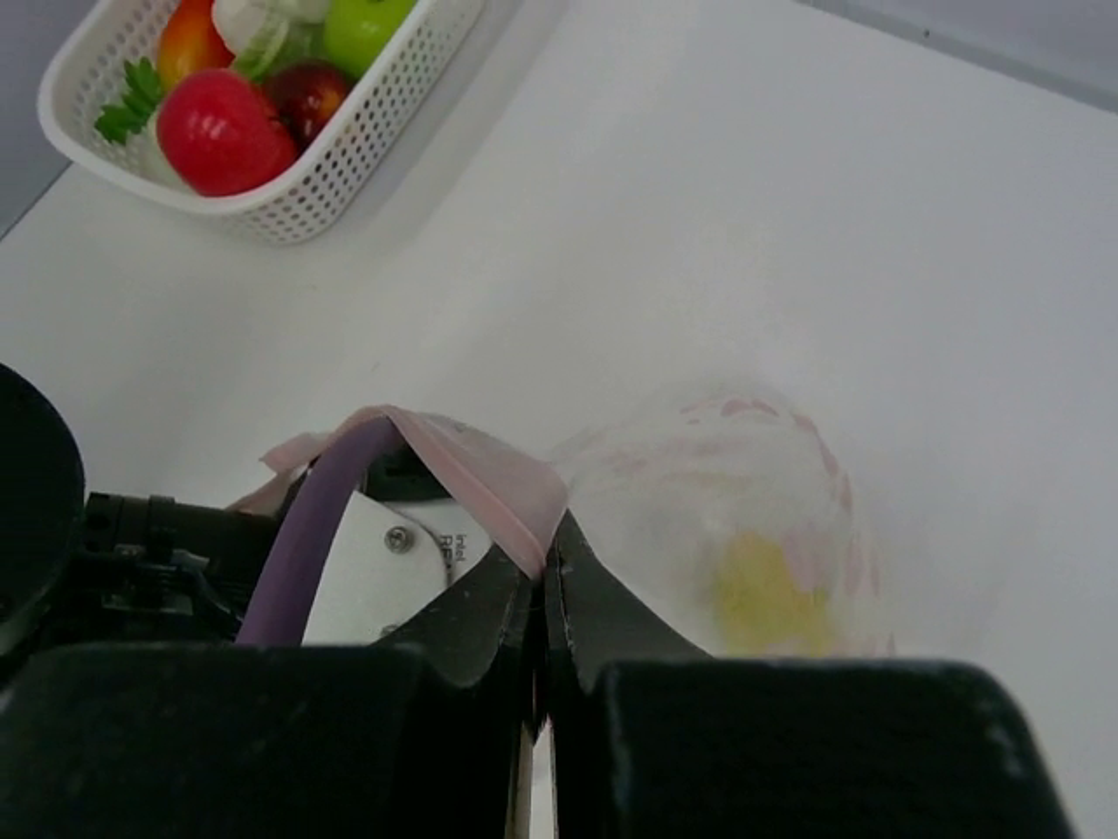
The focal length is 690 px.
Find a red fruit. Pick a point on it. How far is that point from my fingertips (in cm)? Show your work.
Where the fingertips would meet: at (541, 518), depth ≈ 14.9 cm
Red fruit: at (227, 144), depth ≈ 42.0 cm
Forward = object depth - fingertip depth = 42.0 - 14.9 = 27.1 cm
Right of the fingertips ≈ -20.1 cm
Down from the fingertips ≈ -19.4 cm
Distance = √(forward² + right² + down²) = √(27.1² + (-20.1)² + (-19.4)²) = 38.9 cm
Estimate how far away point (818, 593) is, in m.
0.40
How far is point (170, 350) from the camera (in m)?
0.51
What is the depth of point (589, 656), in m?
0.07
